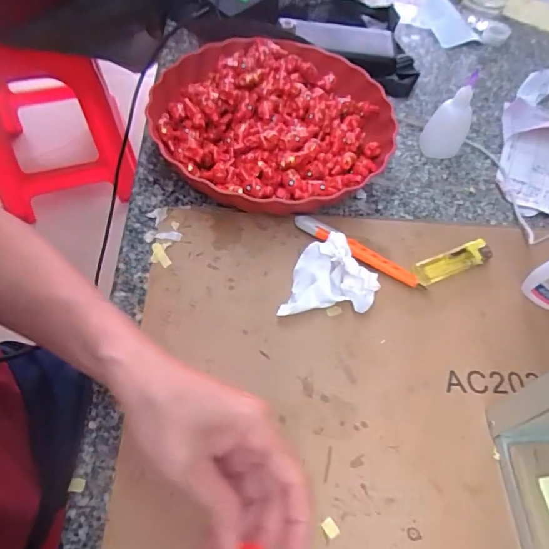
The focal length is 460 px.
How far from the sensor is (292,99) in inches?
18.64

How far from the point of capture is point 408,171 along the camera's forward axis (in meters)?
0.499

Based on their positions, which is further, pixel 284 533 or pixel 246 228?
pixel 246 228

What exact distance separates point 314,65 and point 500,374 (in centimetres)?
37.1

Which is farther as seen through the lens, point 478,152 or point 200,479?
point 478,152

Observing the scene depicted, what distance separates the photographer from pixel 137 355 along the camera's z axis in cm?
26.0

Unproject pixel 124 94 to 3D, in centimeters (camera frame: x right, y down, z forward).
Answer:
(-49.2, -59.0, 149.9)

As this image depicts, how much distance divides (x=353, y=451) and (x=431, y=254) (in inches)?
7.63

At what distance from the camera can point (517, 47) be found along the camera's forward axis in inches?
25.90

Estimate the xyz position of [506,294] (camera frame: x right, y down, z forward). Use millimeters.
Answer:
(208, 18, 411)

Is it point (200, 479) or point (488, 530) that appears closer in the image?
point (200, 479)

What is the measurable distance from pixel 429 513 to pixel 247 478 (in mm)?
137

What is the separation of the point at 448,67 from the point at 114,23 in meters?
0.753

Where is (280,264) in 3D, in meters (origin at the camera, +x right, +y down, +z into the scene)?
(0.005, -0.009, 0.405)

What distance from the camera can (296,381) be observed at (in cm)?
35.2

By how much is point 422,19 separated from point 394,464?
0.634m

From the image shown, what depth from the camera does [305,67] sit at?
501 mm

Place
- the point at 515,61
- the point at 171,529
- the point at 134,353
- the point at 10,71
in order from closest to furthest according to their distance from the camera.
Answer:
the point at 134,353 → the point at 171,529 → the point at 515,61 → the point at 10,71

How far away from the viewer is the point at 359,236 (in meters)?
0.433

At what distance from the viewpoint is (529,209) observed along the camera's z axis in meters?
0.480

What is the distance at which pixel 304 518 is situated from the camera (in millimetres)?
231

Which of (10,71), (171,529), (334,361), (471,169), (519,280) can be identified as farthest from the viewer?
(10,71)

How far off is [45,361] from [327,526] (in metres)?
0.351
